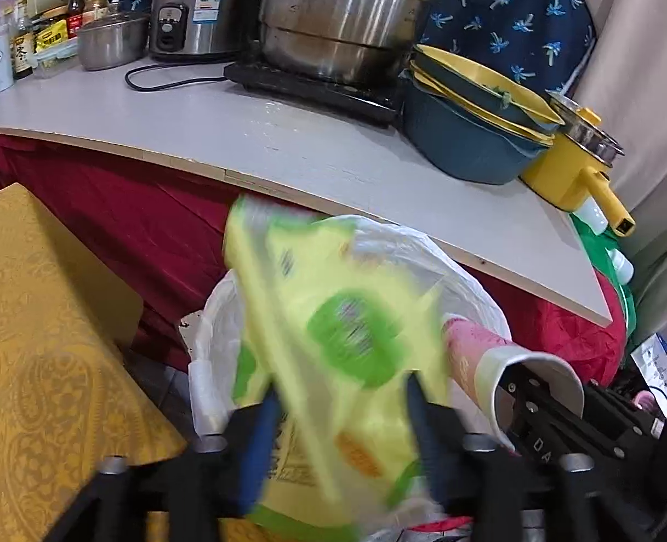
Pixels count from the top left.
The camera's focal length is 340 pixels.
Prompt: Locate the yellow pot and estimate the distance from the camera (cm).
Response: (578,166), 40.8 centimeters

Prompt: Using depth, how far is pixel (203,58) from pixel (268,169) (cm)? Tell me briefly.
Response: ~43.7 centimeters

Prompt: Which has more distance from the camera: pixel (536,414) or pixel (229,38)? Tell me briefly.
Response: Pixel (229,38) is the farther one.

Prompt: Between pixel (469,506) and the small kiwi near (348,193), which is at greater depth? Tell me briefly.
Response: I can't see the small kiwi here.

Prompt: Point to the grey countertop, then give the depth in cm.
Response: (288,144), 37.9 centimeters

